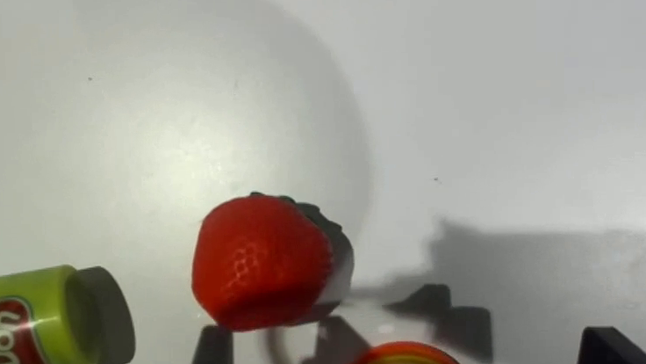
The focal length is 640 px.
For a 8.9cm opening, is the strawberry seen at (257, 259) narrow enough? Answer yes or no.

Yes

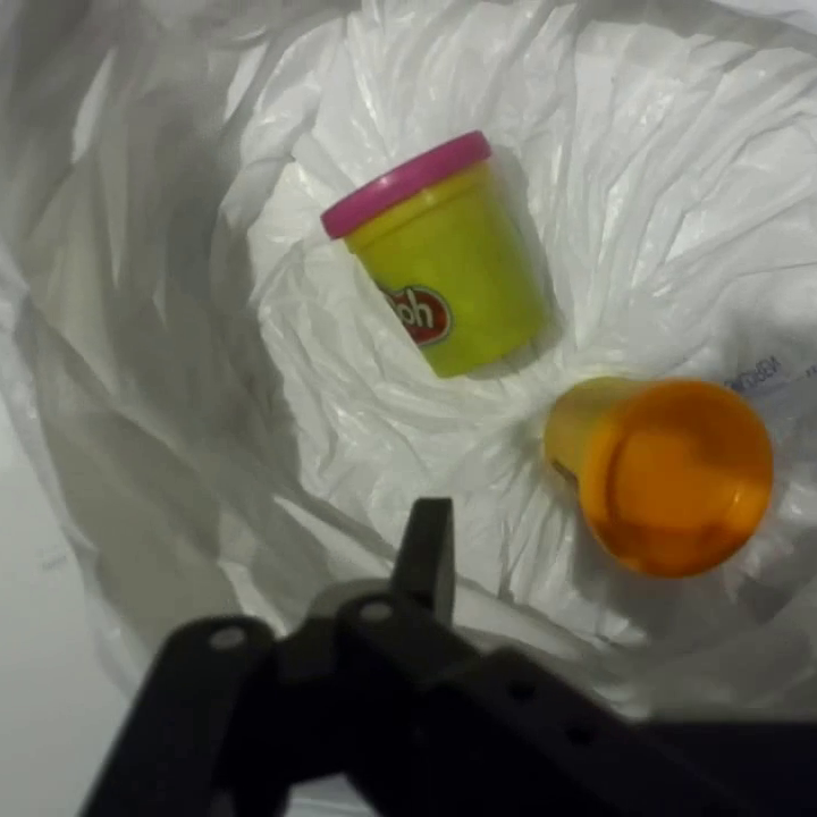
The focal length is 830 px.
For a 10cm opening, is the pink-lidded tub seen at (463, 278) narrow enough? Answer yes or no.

Yes

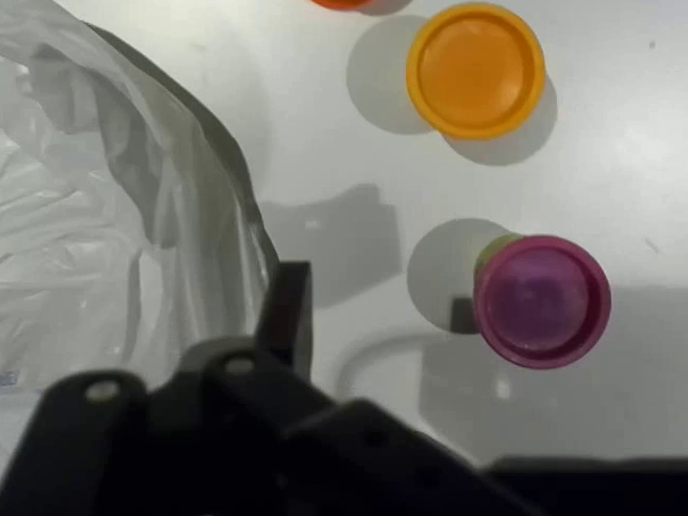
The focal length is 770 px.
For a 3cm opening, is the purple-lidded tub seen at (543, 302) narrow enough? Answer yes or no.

No

